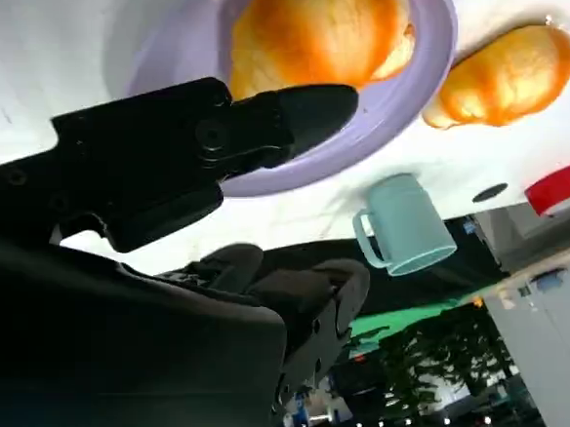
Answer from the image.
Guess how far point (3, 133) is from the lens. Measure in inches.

8.3 in

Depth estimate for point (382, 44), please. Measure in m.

0.177 m

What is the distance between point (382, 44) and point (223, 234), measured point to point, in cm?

29.4 cm

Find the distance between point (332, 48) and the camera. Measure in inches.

6.6 in

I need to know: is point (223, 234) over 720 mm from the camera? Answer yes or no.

no

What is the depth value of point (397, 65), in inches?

8.1 in

